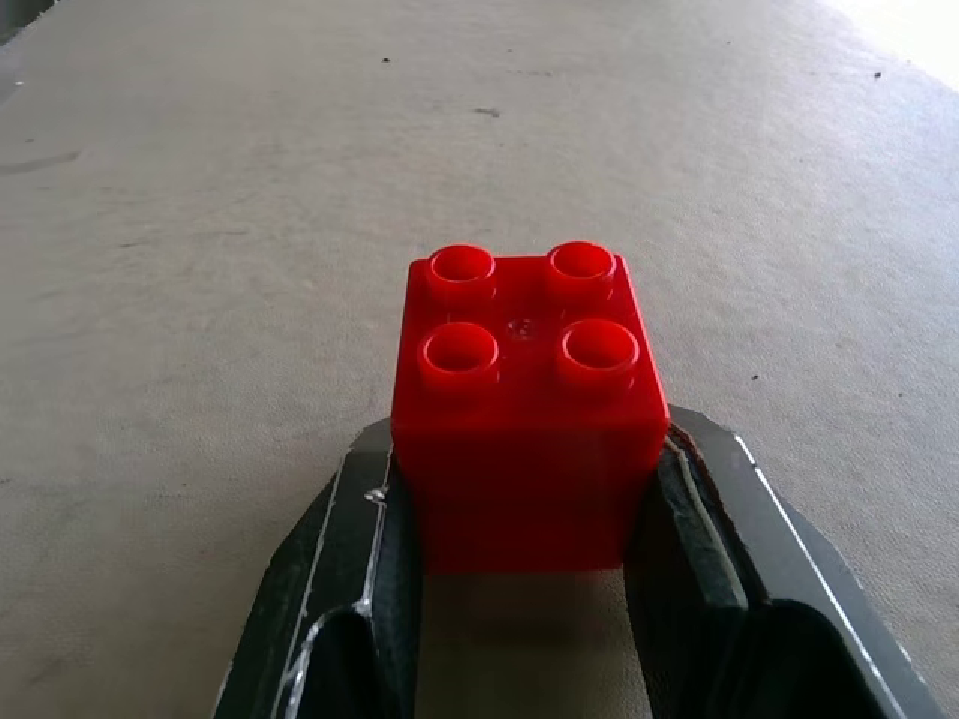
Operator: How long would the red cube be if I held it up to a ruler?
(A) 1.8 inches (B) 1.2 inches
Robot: (A) 1.8 inches
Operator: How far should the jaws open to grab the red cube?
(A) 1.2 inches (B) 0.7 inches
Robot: (A) 1.2 inches
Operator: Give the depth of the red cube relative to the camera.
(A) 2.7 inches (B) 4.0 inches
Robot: (A) 2.7 inches
